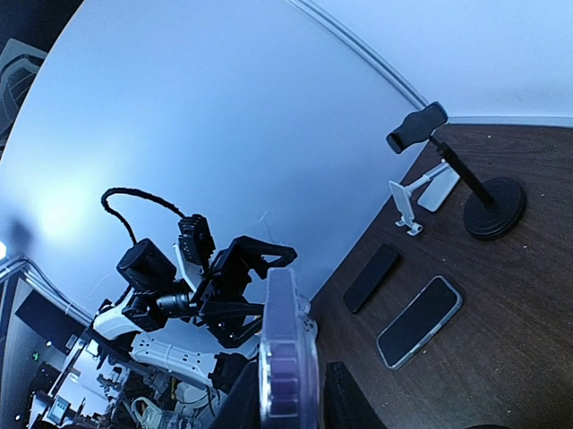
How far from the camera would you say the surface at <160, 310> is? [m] The surface at <160, 310> sits about 0.395 meters away.
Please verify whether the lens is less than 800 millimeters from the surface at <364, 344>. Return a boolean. true
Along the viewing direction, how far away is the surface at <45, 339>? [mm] Its depth is about 679 millimeters.
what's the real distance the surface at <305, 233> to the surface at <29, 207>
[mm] Around 756 millimeters, point to point.
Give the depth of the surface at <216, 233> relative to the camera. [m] About 0.714 meters.
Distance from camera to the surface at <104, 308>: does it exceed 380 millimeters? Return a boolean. true
